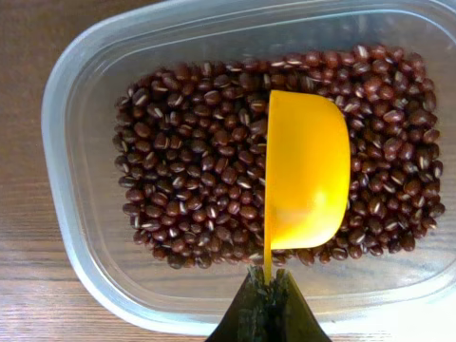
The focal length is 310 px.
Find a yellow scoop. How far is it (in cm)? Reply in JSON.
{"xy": [309, 148], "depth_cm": 10.9}
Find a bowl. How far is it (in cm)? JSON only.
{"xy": [172, 300], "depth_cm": 19.7}
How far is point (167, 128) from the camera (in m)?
0.134
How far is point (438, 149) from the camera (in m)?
0.128
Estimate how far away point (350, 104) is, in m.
0.130
